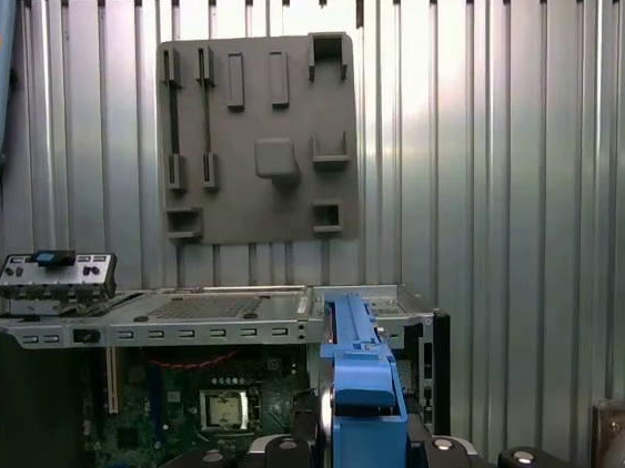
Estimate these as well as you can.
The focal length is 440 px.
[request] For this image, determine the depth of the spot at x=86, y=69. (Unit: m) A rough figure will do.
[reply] ~0.48 meters
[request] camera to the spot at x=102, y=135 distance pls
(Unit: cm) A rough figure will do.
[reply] ~48 centimeters
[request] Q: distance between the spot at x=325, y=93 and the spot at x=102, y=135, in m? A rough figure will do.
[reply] ~0.25 meters
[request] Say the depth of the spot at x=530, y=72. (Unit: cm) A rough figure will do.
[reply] ~47 centimeters
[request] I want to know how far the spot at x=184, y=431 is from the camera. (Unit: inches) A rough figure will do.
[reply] ~18 inches
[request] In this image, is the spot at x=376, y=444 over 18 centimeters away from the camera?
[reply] Nope
